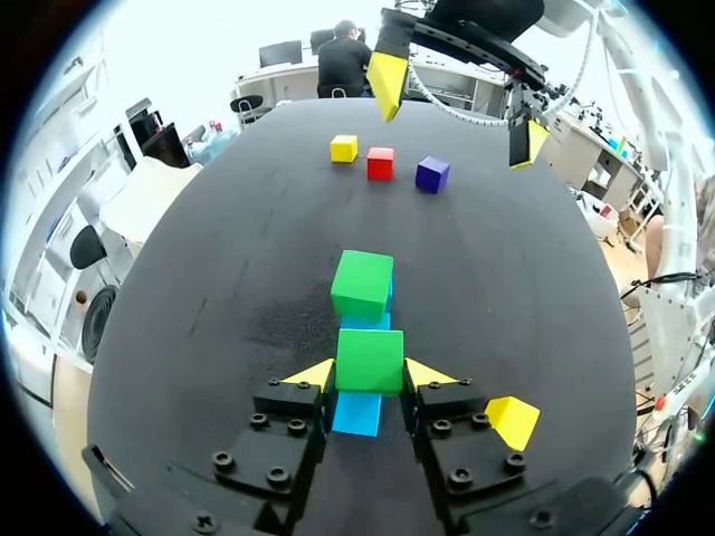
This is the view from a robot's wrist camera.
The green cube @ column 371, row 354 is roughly 3.0 centimetres across.
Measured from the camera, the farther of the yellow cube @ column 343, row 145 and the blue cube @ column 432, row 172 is the yellow cube.
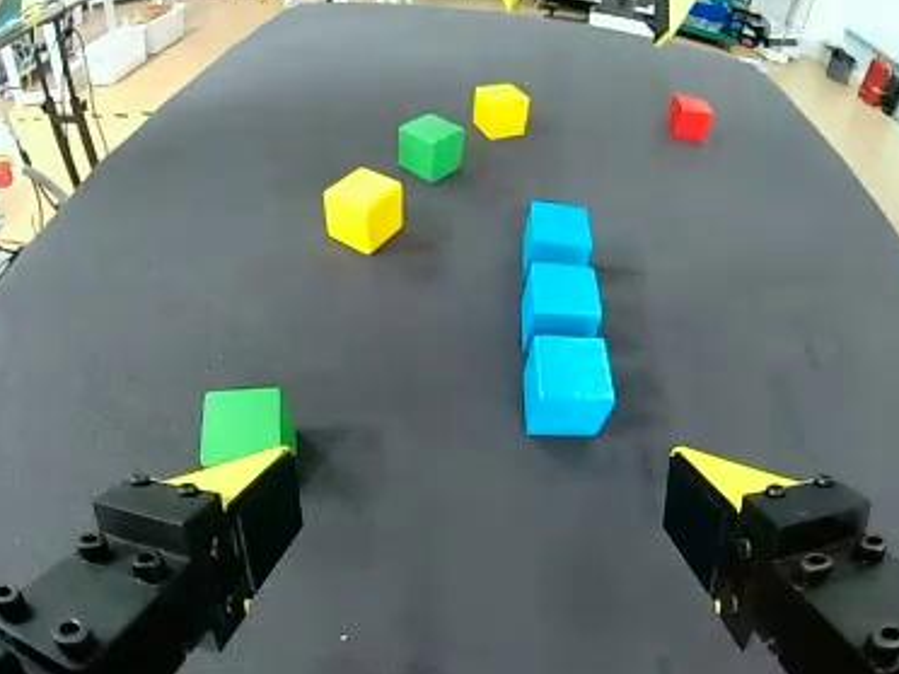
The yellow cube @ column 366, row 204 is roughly 4.1 centimetres across.
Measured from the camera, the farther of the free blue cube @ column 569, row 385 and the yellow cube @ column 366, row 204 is the yellow cube.
